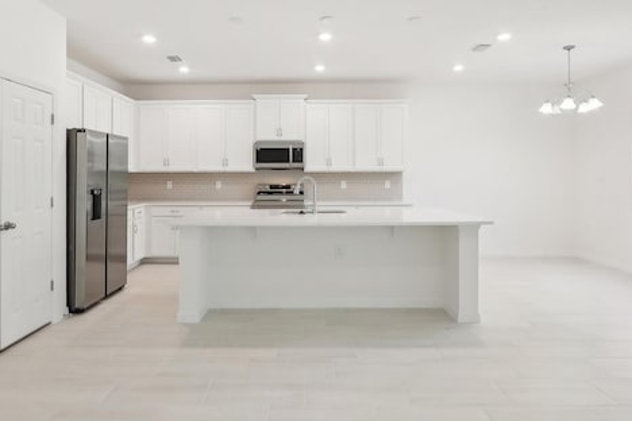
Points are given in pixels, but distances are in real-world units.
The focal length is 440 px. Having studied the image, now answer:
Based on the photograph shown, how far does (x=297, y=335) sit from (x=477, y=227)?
1.77 m

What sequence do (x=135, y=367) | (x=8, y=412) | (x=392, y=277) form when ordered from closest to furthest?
(x=8, y=412) → (x=135, y=367) → (x=392, y=277)

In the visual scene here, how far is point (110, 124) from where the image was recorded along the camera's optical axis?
5472 millimetres

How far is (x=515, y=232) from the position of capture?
710cm

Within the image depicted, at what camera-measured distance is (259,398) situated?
2567 millimetres

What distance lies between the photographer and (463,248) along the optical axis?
3.88m

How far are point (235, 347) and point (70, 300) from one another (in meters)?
1.75

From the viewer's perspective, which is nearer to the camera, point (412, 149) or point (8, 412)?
point (8, 412)

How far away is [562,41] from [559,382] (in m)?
3.60

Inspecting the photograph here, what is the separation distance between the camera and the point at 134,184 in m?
6.83

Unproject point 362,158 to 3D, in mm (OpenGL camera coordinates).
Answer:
(682, 774, -6542)

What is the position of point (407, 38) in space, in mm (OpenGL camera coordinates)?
(956, 1812, -4587)

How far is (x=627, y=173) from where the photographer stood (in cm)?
594

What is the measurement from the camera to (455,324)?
3.84 metres

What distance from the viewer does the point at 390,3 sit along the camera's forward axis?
3624mm

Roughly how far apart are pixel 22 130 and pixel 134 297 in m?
2.07

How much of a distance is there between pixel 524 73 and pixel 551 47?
4.13 feet

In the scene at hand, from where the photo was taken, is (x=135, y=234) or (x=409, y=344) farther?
(x=135, y=234)

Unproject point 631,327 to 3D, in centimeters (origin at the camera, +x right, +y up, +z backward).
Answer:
(260, -96, -383)

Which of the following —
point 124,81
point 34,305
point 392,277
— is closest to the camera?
point 34,305

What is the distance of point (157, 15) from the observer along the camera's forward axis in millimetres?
3847

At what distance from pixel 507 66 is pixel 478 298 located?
10.6 ft

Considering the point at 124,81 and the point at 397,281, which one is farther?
the point at 124,81
